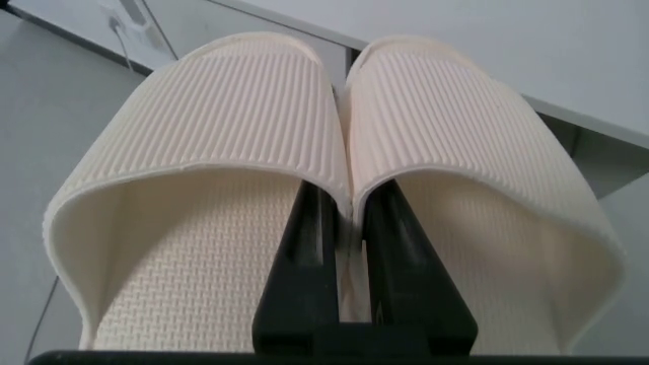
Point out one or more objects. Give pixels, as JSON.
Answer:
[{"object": "paired cream ribbed foam slippers", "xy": [233, 112]}]

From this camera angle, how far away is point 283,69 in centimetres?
18.5
